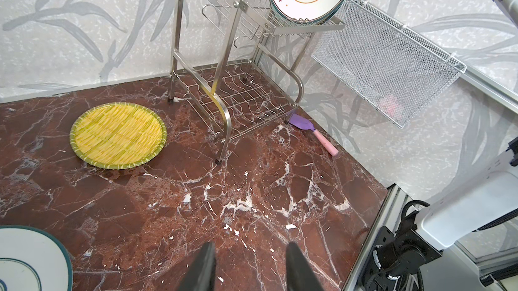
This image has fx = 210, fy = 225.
Quick one: gripper-relative move to the teal-rimmed white plate near x=13, y=275, all three components (inches)? Roughly is fine. Answer: left by 13 / down by 8 / forward by 5
